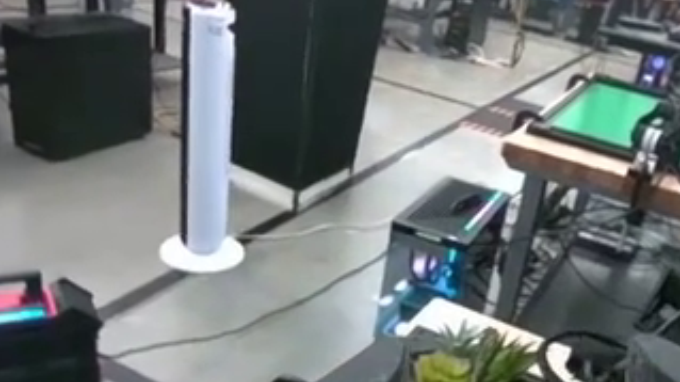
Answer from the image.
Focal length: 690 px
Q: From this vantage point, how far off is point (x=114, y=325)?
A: 234 cm.
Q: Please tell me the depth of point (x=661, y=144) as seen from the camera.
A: 156 cm.
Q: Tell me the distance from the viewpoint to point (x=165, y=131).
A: 401 cm.
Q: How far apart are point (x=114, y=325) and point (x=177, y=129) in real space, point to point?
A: 189 cm.
